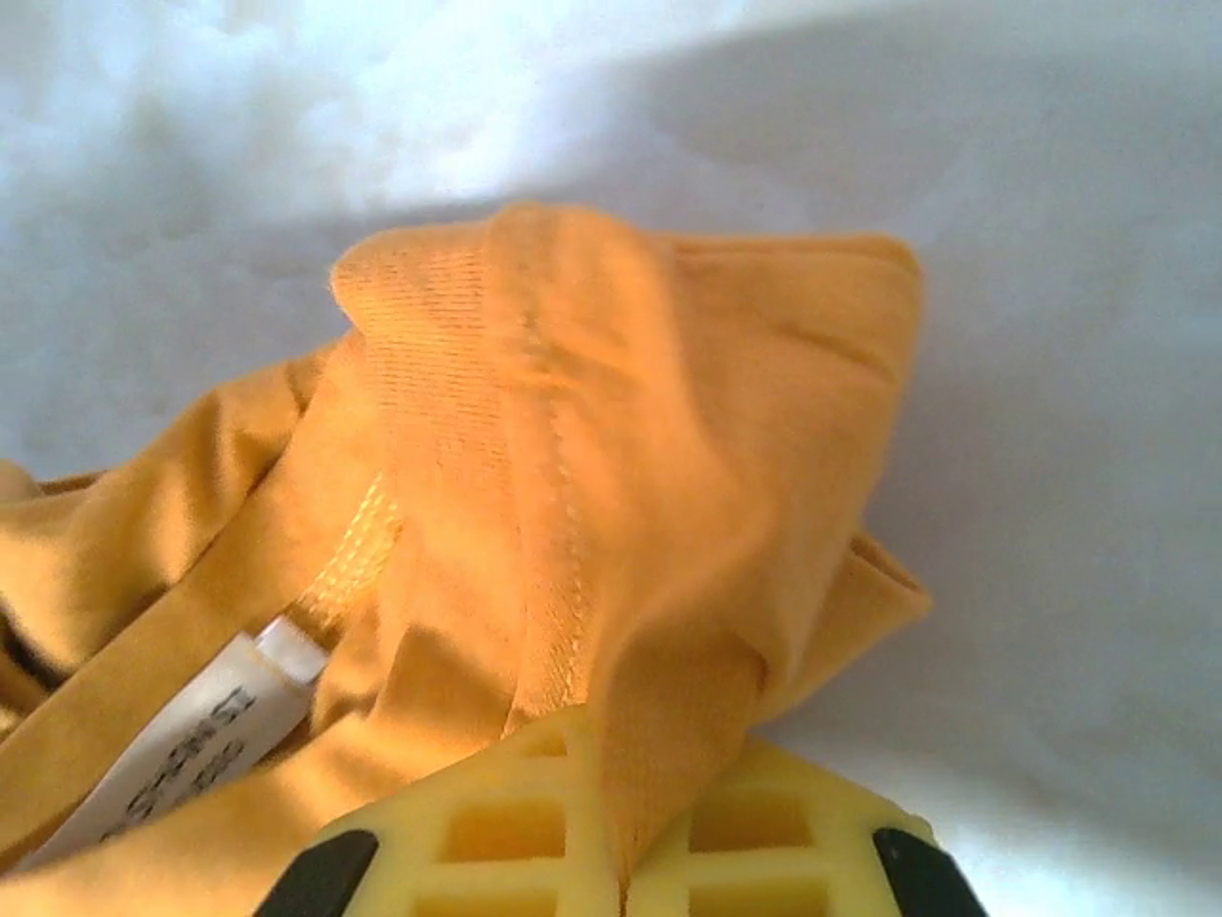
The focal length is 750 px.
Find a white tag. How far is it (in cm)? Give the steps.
Pixel: (235, 711)
Opposite edges: (140, 732), (199, 792)
Apparent span = sqrt((199 - 140)^2 + (792 - 732)^2) = 84 px
Actual span: about 1.3 cm
Distance = focal length * actual span / apparent span = 750 * 1.3 / 84 = 11.6 cm
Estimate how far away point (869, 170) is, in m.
0.099
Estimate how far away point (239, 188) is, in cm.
16.9
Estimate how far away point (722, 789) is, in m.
0.071
